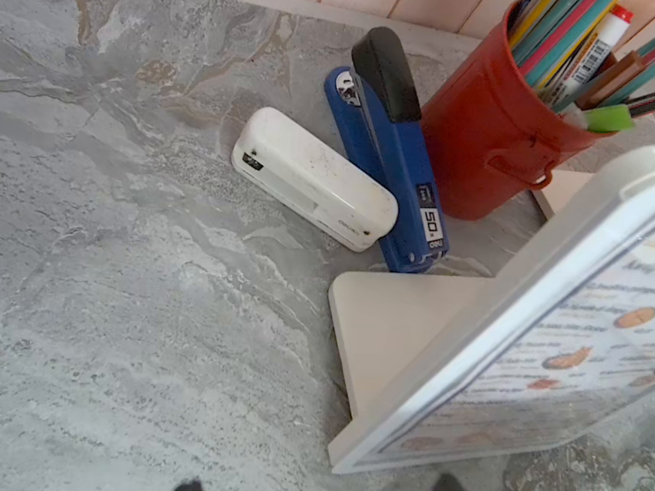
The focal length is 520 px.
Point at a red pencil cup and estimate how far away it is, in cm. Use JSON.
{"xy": [501, 140], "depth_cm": 30.6}
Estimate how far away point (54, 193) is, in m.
0.276
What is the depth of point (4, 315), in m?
0.246
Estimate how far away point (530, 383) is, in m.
0.223
